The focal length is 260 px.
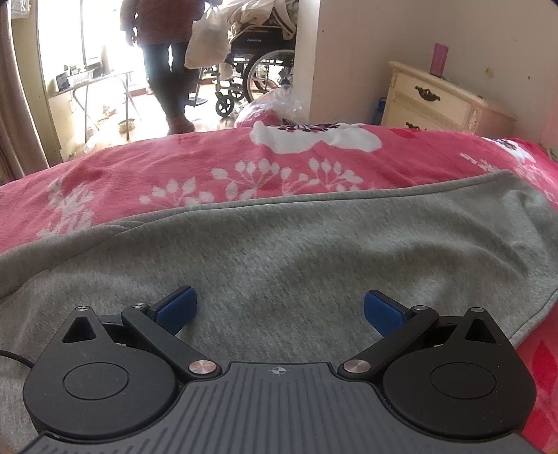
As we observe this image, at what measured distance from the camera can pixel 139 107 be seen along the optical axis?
187.0 centimetres

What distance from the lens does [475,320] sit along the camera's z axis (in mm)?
73

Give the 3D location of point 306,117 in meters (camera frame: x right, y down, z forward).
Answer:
(0.136, -0.607, 1.316)

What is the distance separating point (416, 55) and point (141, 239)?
157.8 cm

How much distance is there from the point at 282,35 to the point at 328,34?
0.39 meters

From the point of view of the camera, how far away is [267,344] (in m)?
0.13

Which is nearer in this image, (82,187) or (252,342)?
(252,342)

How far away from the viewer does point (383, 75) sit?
1.15m

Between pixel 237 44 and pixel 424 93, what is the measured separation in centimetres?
111.6

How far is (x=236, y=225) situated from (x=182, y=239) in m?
0.04

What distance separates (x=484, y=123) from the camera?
2.353 feet

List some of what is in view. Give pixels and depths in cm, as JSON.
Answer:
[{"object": "pink floral bedspread", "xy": [209, 171], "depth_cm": 24.5}, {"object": "grey sweatshirt", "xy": [296, 251], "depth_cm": 17.5}]

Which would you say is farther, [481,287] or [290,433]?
[481,287]

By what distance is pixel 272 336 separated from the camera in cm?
13.3

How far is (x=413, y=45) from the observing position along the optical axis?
3.391 feet

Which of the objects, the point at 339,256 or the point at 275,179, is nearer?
the point at 339,256

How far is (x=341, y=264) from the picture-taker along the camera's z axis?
0.562 ft

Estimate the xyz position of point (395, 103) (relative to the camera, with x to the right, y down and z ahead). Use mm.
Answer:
(563, -625, 1089)
